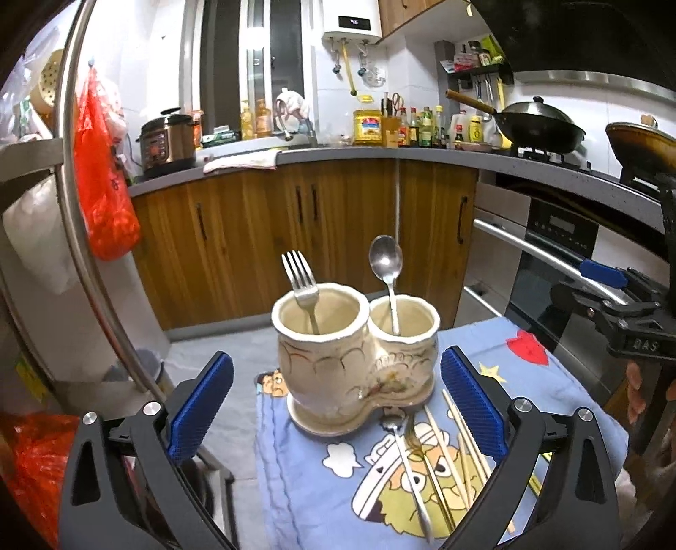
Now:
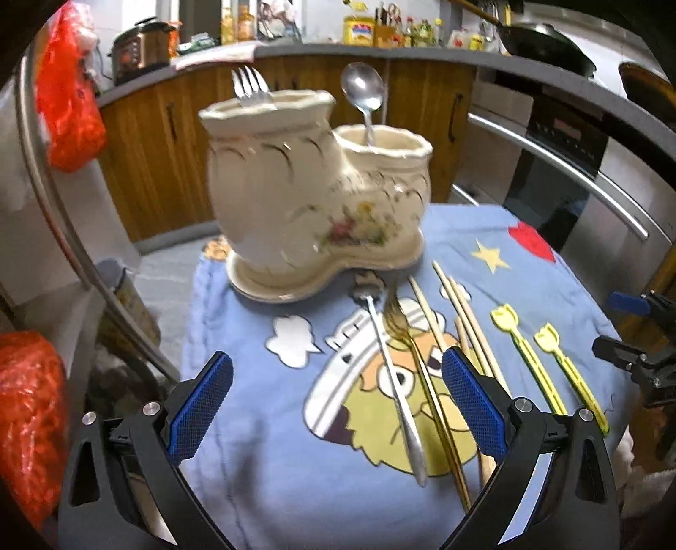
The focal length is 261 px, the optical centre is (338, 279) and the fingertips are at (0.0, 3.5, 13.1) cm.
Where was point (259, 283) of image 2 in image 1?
[316, 422]
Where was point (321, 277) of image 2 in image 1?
[360, 417]
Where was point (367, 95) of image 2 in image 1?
[390, 272]
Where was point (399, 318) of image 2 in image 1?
[415, 439]
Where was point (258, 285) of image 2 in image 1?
[315, 423]
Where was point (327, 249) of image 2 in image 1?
[364, 400]
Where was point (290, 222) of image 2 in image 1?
[342, 395]
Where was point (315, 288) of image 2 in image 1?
[356, 425]
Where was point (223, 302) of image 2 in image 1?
[287, 432]
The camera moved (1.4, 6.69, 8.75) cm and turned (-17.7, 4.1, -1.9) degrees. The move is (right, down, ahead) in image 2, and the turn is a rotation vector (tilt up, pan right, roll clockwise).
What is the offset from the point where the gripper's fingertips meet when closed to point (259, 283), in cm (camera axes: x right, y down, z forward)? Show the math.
Same point in image 1: (316, 422)
Lens distortion: too large to triangulate
Depth ≈ 19.7 cm
Right of the camera ≈ -6.2 cm
Down from the camera ≈ 0.3 cm
Offset = (right, down, depth) − fingertips = (-6.2, 0.3, 19.7) − (0.0, 3.5, 13.1) = (-6.2, -3.2, 6.6) cm
Is that point where the fingertips would close? no
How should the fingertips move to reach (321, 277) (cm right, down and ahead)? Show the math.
Same point in image 1: (360, 417)
Lens distortion: too large to triangulate
Depth ≈ 20.4 cm
Right of the camera = (x − centre x) × depth ÷ focal length = (321 − 338) × 20.4 ÷ 261 = -1.3 cm
Down from the camera = (y − centre y) × depth ÷ focal length = (277 − 279) × 20.4 ÷ 261 = -0.2 cm
Offset = (right, down, depth) − fingertips = (-1.3, -0.2, 20.4) − (0.0, 3.5, 13.1) = (-1.3, -3.7, 7.3) cm
Is that point where the fingertips would close? no
